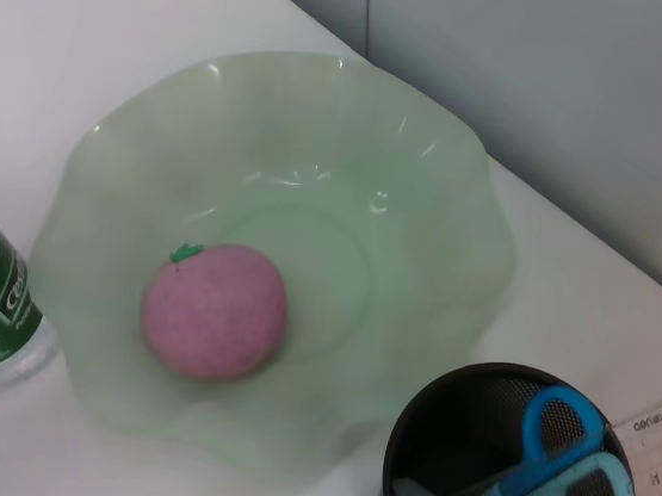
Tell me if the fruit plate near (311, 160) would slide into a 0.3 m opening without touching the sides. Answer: Yes
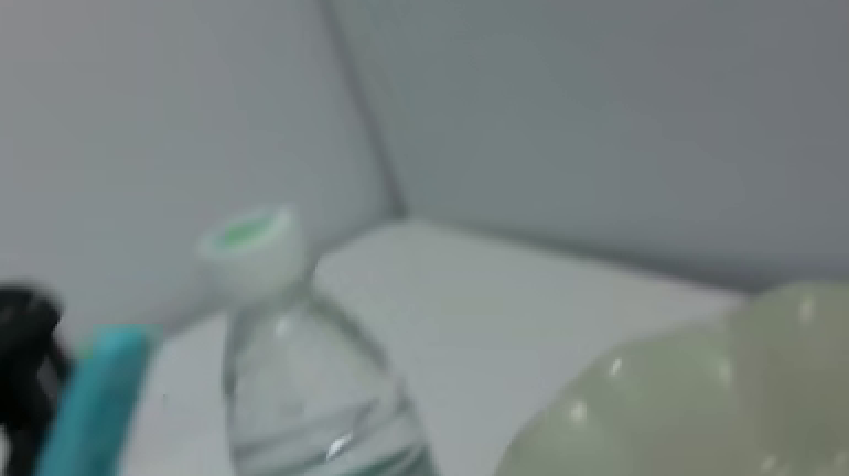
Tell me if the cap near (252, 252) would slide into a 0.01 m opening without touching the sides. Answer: No
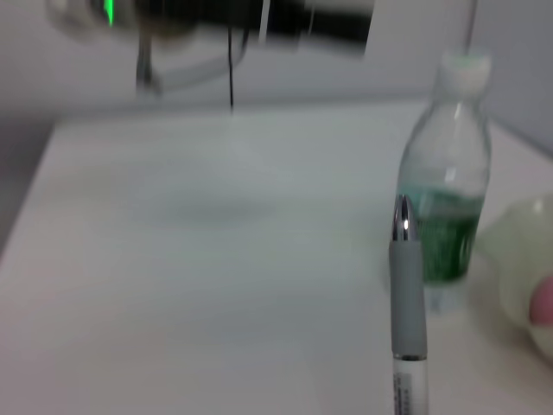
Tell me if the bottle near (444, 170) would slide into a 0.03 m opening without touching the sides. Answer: No
